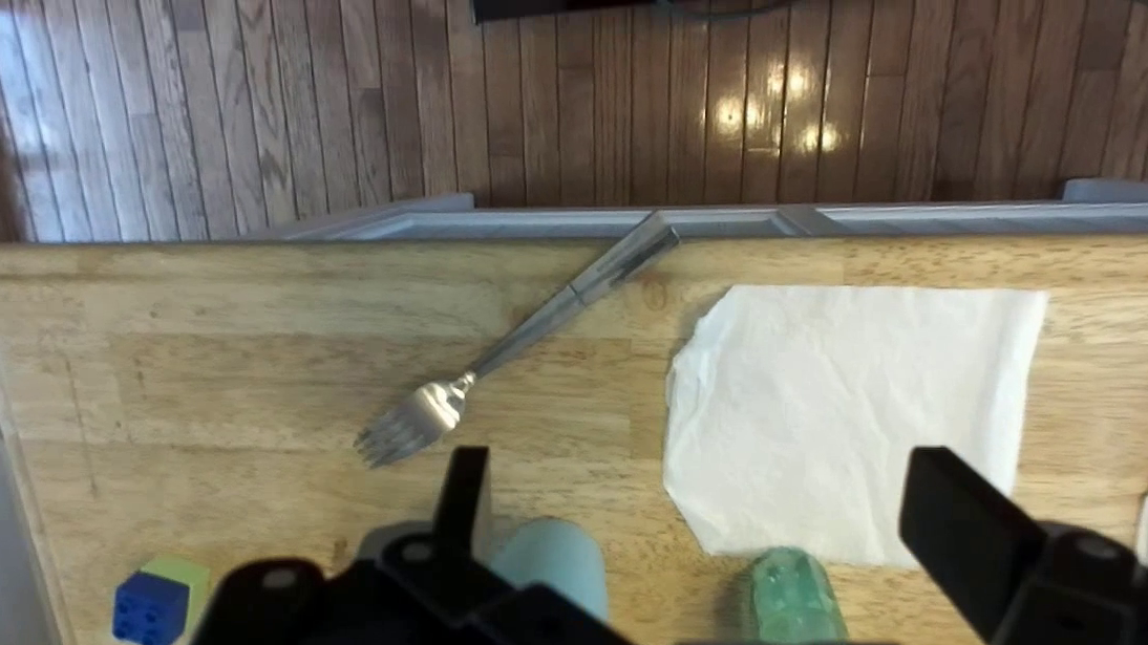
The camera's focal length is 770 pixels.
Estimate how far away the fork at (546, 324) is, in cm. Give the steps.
True size ≈ 20.7 cm
Edges: (365, 460), (673, 230)
Size in pixels = √((673 - 365)² + (460 - 230)²) = 384 px
Distance from the camera = focal length × true size / size in pixels = 770 × 20.7 / 384 = 41.5 cm
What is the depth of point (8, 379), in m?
0.450
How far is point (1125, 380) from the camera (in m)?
0.354
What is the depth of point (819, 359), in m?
0.368
